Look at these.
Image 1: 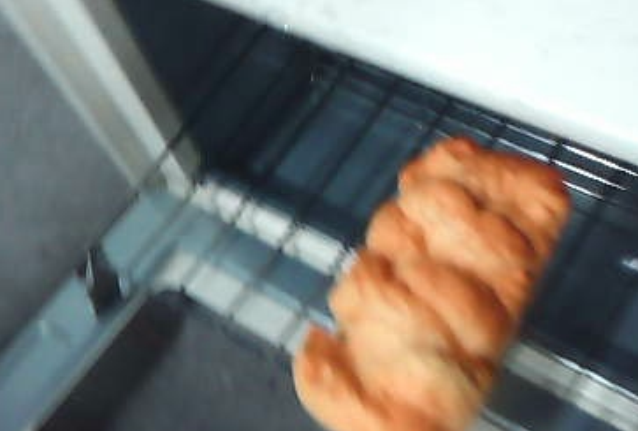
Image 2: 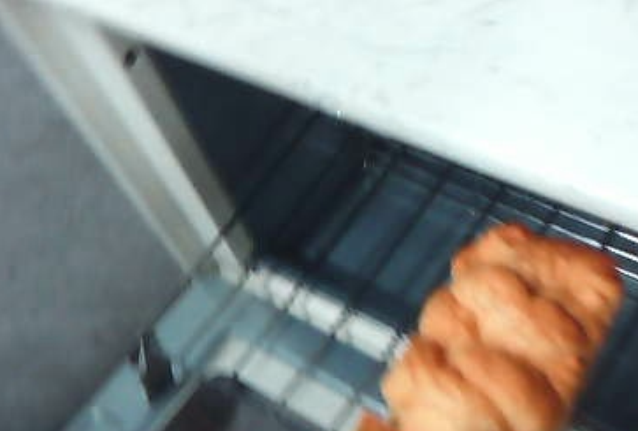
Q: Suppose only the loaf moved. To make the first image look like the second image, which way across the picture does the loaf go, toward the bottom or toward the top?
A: toward the bottom
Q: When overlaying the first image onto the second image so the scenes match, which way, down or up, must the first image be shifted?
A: down
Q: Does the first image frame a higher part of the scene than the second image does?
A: no
